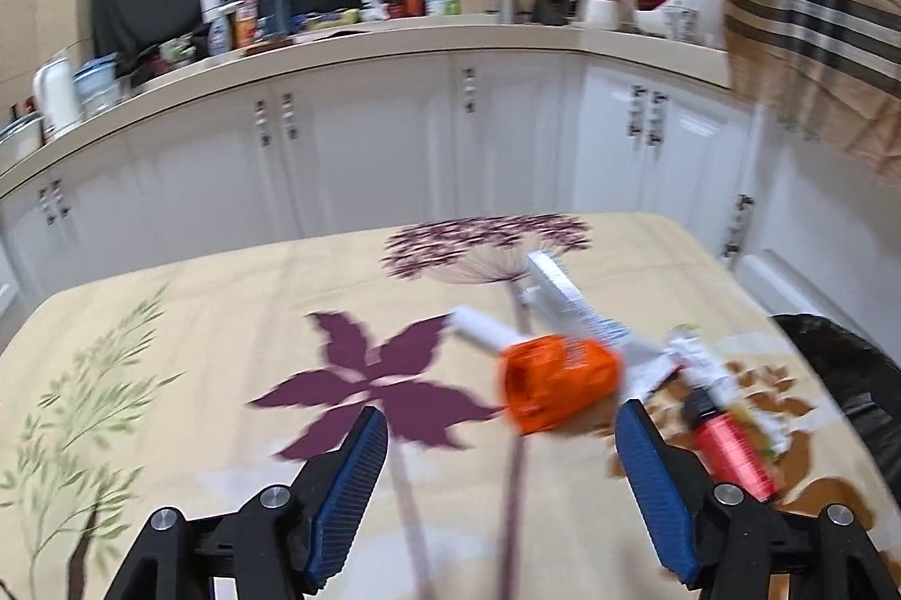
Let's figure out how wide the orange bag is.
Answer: 4.0 cm, roughly.
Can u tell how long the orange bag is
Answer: 5.6 cm or so.
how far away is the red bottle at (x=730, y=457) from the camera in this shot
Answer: Looks like 15.8 cm.
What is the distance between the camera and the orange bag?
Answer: I'd estimate 18.1 cm.
